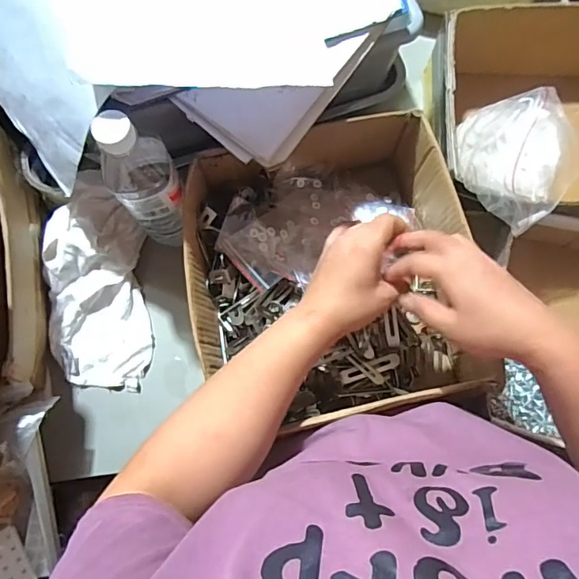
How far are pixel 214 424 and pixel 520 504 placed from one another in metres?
0.22

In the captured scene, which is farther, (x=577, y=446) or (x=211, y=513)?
(x=577, y=446)

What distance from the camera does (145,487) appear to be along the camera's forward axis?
1.144 feet

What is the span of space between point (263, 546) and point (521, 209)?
1.352ft

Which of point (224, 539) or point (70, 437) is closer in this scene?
point (224, 539)

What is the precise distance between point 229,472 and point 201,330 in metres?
0.14

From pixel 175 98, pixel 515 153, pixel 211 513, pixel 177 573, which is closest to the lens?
pixel 177 573

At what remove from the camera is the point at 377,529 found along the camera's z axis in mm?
244

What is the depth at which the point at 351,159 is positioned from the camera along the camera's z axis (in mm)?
560

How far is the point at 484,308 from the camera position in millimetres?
349

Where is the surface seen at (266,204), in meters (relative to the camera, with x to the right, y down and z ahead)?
(-0.027, -0.101, 0.560)

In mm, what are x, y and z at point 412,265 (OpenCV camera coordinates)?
(102, -20, 392)

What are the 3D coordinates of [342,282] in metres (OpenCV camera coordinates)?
(0.045, -0.006, 0.406)

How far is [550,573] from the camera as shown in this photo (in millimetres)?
217

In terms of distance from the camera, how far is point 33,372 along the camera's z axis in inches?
20.36

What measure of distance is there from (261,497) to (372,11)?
0.44 metres

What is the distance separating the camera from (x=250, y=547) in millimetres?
244

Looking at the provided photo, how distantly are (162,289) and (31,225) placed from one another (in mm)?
168

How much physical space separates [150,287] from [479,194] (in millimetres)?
391

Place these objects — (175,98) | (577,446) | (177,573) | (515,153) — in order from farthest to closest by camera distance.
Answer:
(515,153) → (175,98) → (577,446) → (177,573)

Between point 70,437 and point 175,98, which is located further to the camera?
point 70,437

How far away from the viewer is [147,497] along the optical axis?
0.34 meters

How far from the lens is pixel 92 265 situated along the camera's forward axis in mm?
564
